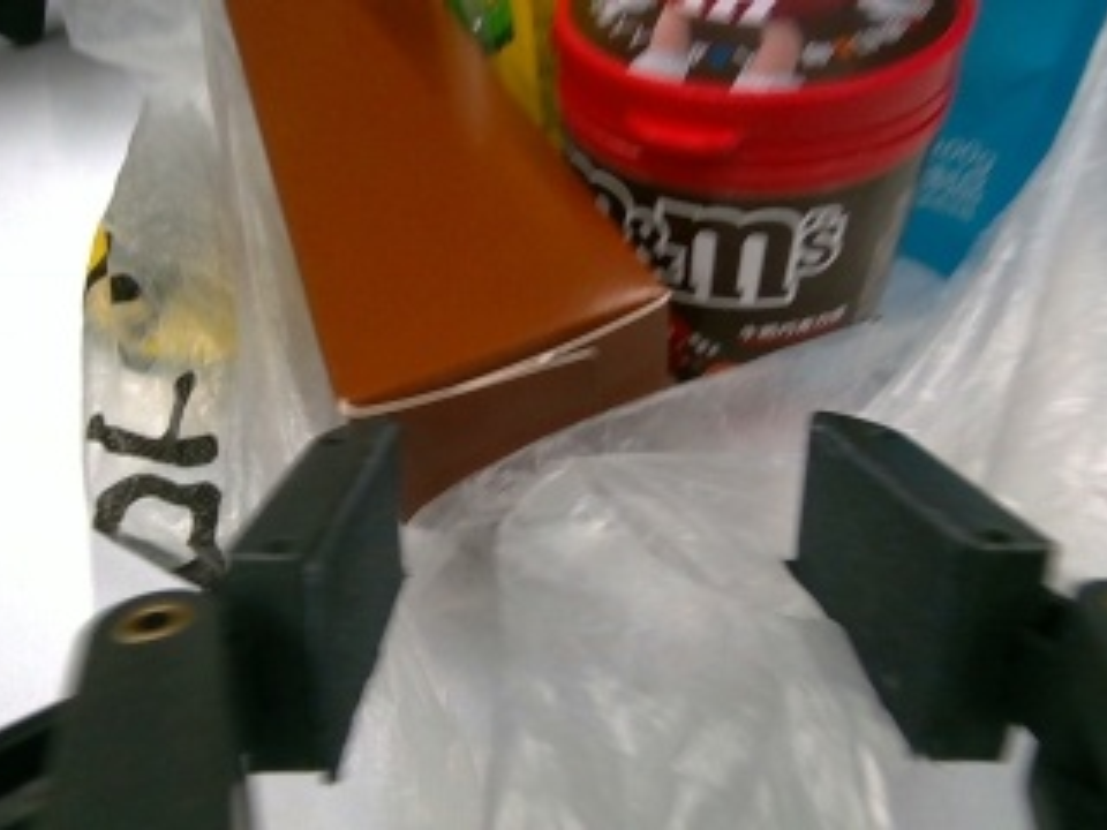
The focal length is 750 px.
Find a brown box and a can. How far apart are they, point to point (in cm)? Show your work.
Brown box: at (486, 299), depth ~ 10.9 cm
Can: at (755, 108), depth ~ 10.2 cm
Offset in the image plane ~ 4.5 cm
Depth offset = 10.9 - 10.2 = 0.7 cm
Straight-line distance = sqrt(offset in the image plane**2 + depth offset**2) = sqrt(4.5**2 + 0.7**2) = 4.6 cm
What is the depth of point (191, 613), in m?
0.063
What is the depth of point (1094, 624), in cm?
5.9
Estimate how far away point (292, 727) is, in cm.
6.7
